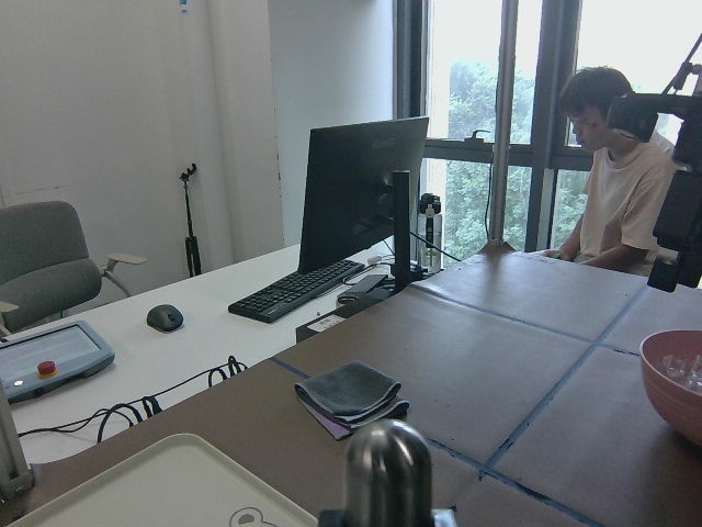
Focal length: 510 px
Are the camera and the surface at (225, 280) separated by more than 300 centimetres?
No.
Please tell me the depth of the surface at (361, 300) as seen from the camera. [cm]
120.9
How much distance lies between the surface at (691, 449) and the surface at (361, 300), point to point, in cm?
72.1
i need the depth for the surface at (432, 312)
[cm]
101.6
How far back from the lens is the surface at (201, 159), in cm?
262.2
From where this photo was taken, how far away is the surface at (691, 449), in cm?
62.2
